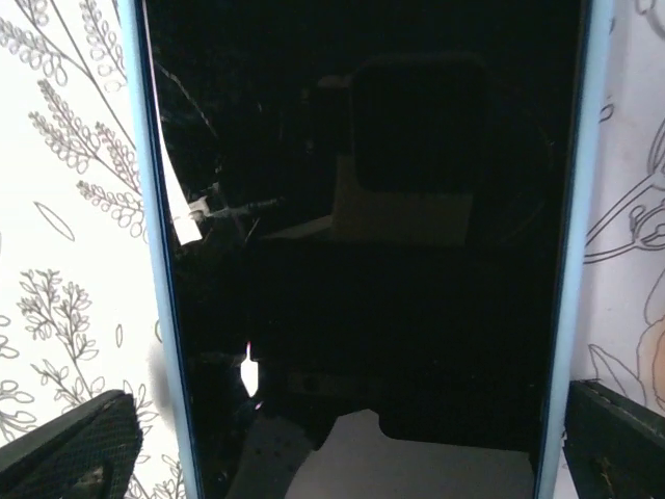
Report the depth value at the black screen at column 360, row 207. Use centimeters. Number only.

8.4

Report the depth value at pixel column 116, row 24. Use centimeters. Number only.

8.4

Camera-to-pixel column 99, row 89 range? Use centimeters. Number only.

8.7

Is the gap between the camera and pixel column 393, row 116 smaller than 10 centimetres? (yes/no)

yes

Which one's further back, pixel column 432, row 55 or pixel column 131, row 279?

pixel column 131, row 279

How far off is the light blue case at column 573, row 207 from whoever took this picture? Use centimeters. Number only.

7.9

